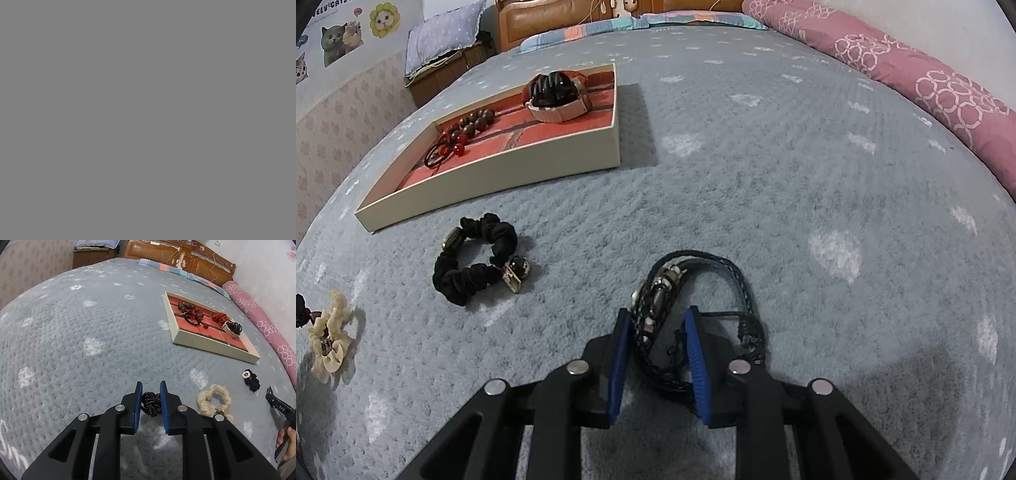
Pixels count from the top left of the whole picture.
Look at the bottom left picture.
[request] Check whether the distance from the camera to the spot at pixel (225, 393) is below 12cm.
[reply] No
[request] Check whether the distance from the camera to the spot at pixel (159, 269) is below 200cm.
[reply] Yes
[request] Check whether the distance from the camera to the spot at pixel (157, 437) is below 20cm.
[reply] Yes
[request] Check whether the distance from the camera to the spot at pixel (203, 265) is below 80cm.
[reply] No
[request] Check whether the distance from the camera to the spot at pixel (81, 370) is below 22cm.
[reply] Yes
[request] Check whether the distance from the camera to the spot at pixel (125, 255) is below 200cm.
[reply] Yes
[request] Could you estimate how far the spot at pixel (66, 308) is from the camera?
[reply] Roughly 22.4cm
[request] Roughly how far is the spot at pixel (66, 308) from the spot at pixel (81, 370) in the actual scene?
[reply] Roughly 19.0cm
